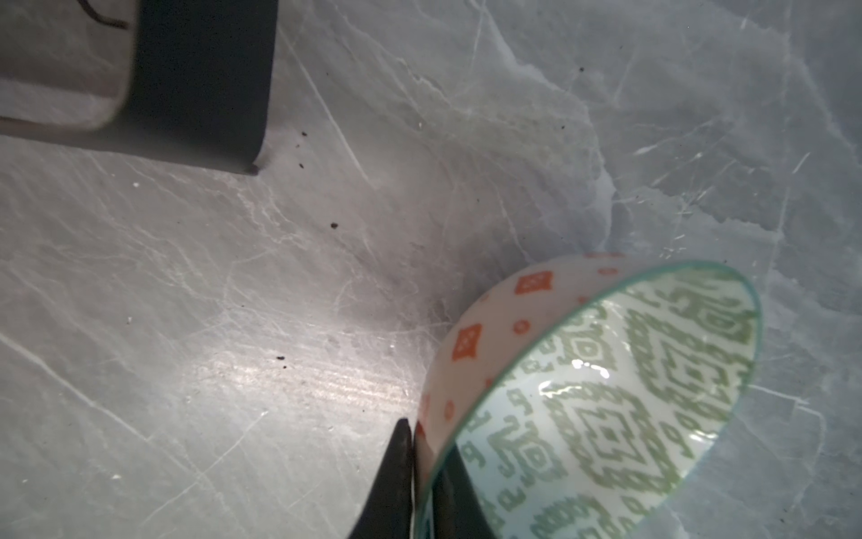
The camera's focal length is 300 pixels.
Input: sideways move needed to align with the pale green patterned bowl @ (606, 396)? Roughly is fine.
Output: It's 3 inches to the right.
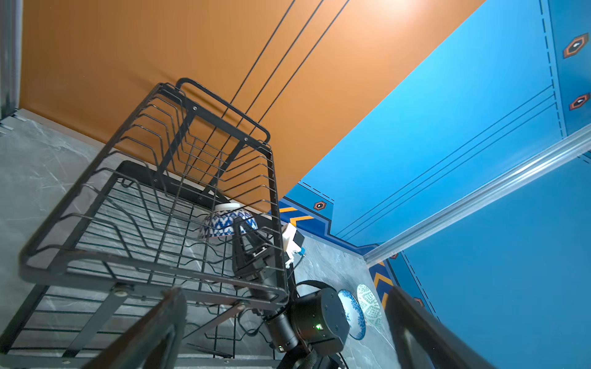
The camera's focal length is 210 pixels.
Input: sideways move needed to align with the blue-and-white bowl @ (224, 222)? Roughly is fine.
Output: It's 4 inches to the left.
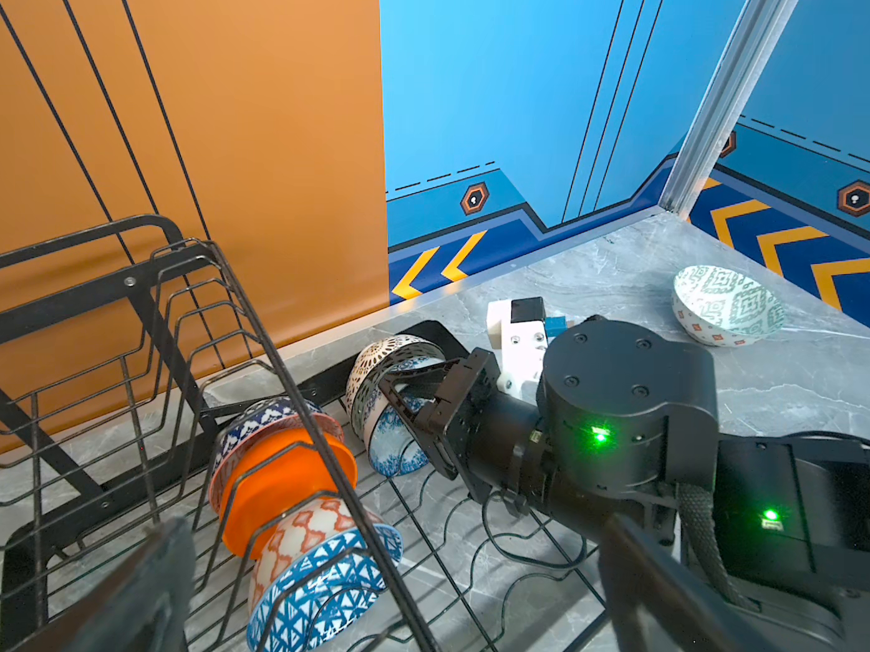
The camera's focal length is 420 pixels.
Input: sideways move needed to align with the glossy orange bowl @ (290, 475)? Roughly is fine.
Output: It's 3 inches to the left.
